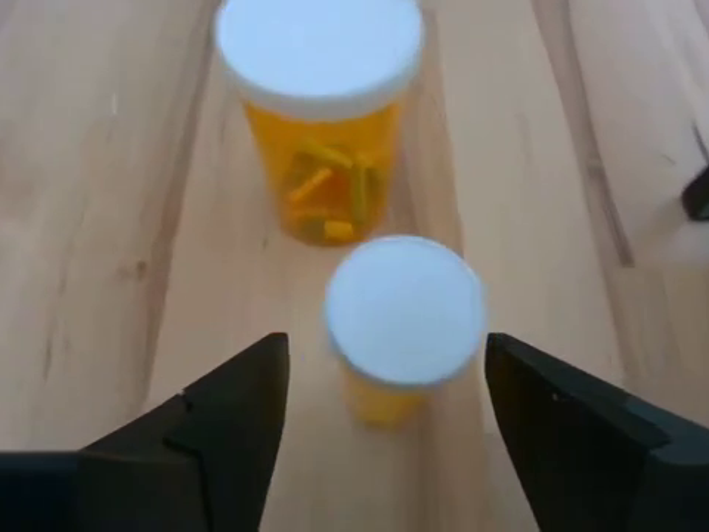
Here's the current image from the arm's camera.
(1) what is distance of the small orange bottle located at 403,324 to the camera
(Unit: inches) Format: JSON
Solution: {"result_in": 3.0}
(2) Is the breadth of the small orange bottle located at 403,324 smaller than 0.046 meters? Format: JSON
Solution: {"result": true}
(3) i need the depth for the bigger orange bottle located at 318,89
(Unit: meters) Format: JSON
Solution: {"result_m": 0.096}
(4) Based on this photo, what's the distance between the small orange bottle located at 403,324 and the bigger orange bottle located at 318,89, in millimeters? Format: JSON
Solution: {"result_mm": 51}
